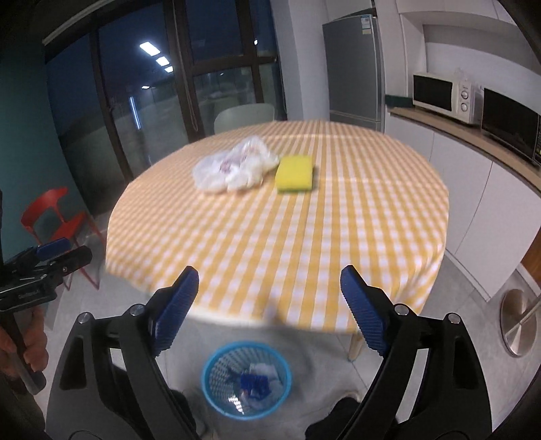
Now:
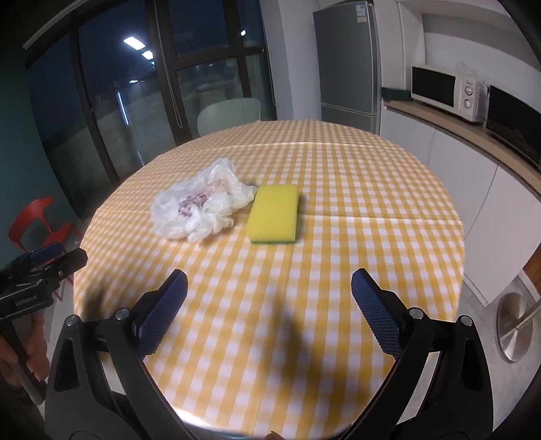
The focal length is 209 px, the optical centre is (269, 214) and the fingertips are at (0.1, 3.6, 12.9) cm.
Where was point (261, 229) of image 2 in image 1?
[286, 180]
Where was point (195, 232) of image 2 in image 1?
[234, 182]
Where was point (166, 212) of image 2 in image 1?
[208, 170]
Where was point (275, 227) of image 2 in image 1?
[296, 179]
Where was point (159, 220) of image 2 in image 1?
[201, 176]
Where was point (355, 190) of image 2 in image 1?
[358, 164]
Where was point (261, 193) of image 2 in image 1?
[284, 161]
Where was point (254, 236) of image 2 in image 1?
[280, 185]
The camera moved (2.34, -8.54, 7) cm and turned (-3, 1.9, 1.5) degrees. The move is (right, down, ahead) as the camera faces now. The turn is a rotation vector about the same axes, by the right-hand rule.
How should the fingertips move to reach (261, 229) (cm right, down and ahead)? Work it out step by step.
Same point in image 1: (286, 180)
Lens distortion: small
Without the rotation = (286, 180) rotated by (3, -1.9, -1.5) degrees = (278, 168)
Parallax in y = 168 - 229 = -61 px
Pixels from centre = 168 - 214 = -46 px
Depth = (focal length · move down - pixels from centre · move ahead) / parallax = (209 · (-8.54) - (-46) · 7) / (-61) = (-1784.86 - (-322)) / (-61) = -1462.86 / (-61) = 24.0 cm
Right of the camera = (x - centre x) · depth / focal length = (261 - 269) · 24.0 / 209 = -0.9 cm
Down from the camera = (y - centre y) · depth / focal length = (229 - 214) · 24.0 / 209 = 1.7 cm
Offset = (right, down, depth) - fingertips = (-0.9, 1.7, 24.0) - (0.1, 3.6, 12.9) = (-1.0, -1.9, 11.1) cm
Between the fingers? no
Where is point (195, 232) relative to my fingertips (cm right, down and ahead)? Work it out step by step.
Same point in image 1: (234, 182)
Lens distortion: small
Without the rotation = (234, 182) rotated by (3, -1.9, -1.5) degrees = (225, 172)
Parallax in y = 172 - 232 = -60 px
Pixels from centre = 172 - 214 = -42 px
Depth = (focal length · move down - pixels from centre · move ahead) / parallax = (209 · (-8.54) - (-42) · 7) / (-60) = (-1784.86 - (-294)) / (-60) = -1490.86 / (-60) = 24.8 cm
Right of the camera ≈ -9.2 cm
Down from the camera ≈ 2.2 cm
Offset = (right, down, depth) - fingertips = (-9.2, 2.2, 24.8) - (0.1, 3.6, 12.9) = (-9.3, -1.4, 11.9) cm
Between the fingers? no
